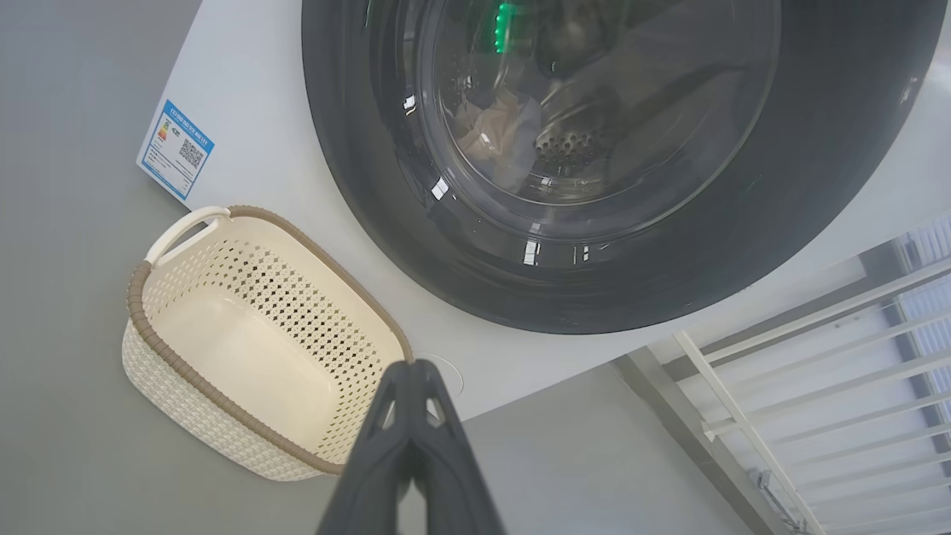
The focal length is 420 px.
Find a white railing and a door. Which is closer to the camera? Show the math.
White railing: at (747, 429), depth ~ 132.1 cm
Door: at (815, 170), depth ~ 30.5 cm
Comparison: 30.5 < 132.1
Closer to the camera: door
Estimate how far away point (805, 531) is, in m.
1.498
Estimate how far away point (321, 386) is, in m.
0.560
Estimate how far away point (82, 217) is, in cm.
44.8
